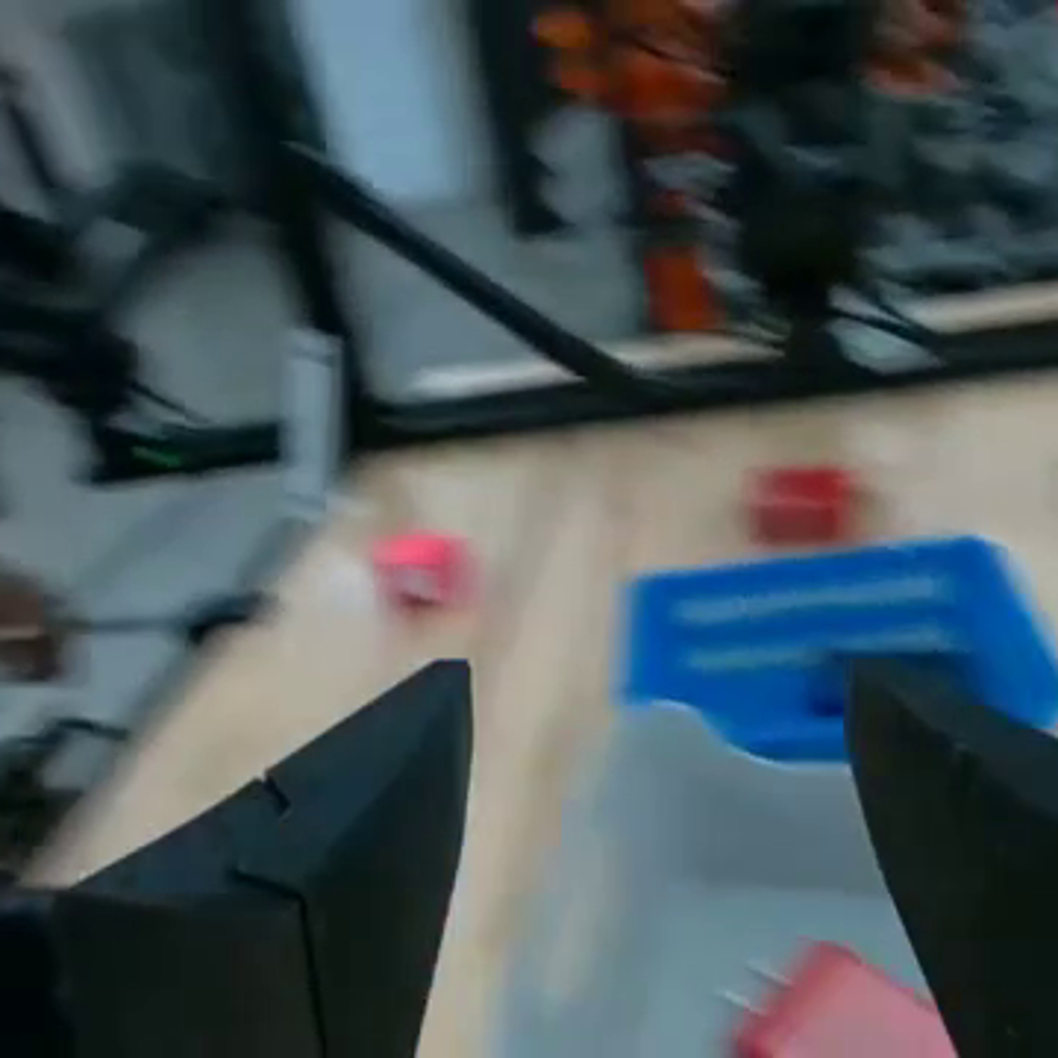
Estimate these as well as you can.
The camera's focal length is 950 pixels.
**Question:** How wide is the red block at 421,559, so I know how far to open the claw?
**Answer:** approx. 50 mm

**Question:** I need the actual distance from the red block at 421,559 to the blue basket at 733,627, not the on-screen one.
**Answer:** approx. 193 mm

